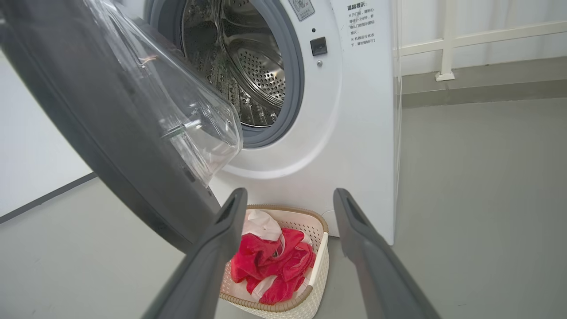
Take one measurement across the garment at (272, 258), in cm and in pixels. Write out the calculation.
Real size: about 17.3 cm
Edge pixels: (251, 294), (290, 229)
Size in the image = sqrt((290 - 251)^2 + (294 - 229)^2) = 76 px
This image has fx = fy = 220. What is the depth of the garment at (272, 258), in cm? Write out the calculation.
Depth = focal length * real size / size in the image = 220 * 17.3 / 76 = 50.1 cm
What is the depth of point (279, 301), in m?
0.478
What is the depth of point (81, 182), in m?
1.689
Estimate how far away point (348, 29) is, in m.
0.273
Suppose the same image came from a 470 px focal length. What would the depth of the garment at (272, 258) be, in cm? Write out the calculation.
Depth = focal length * real size / size in the image = 470 * 17.3 / 76 = 107.0 cm
